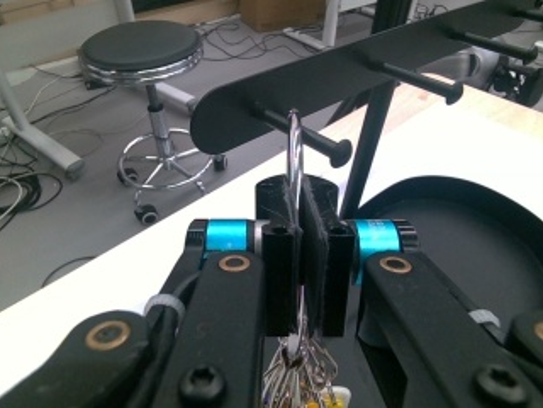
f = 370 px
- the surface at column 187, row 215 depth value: 37.0 centimetres
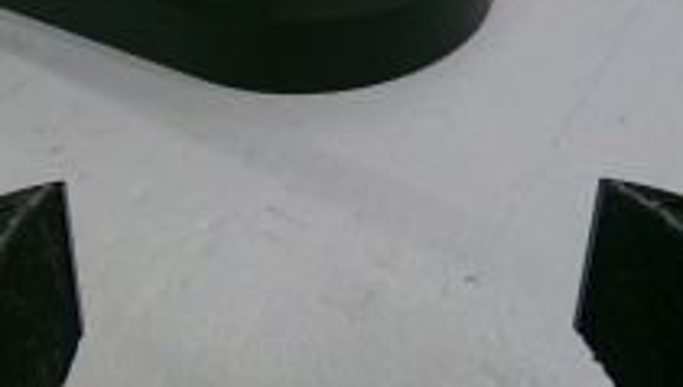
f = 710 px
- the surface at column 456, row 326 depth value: 18.5 centimetres
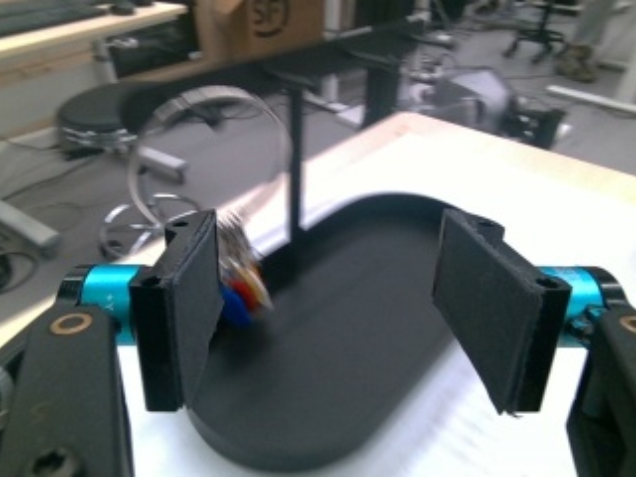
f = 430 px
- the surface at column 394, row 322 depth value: 34.3 centimetres
